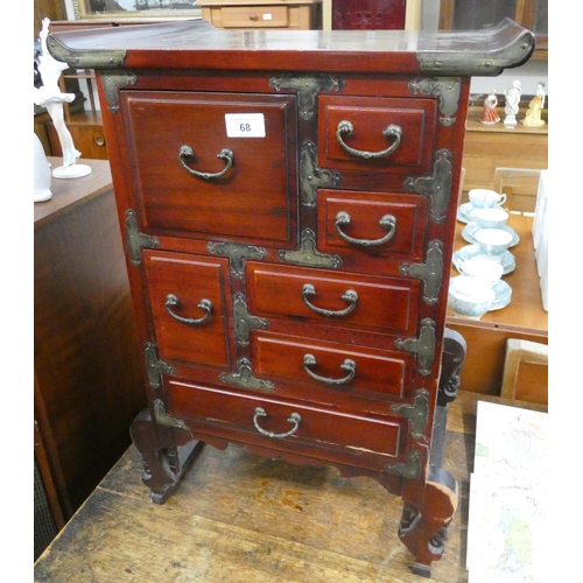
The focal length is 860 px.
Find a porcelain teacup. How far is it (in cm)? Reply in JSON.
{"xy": [483, 269], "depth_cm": 183.0}
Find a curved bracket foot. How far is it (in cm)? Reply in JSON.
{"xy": [429, 520], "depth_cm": 137.1}
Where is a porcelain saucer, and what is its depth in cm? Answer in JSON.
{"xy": [477, 252], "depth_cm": 193.1}
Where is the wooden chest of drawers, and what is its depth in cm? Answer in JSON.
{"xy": [292, 240], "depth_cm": 126.6}
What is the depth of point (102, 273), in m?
1.61
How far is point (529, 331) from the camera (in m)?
1.69
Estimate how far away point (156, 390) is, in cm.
144.1
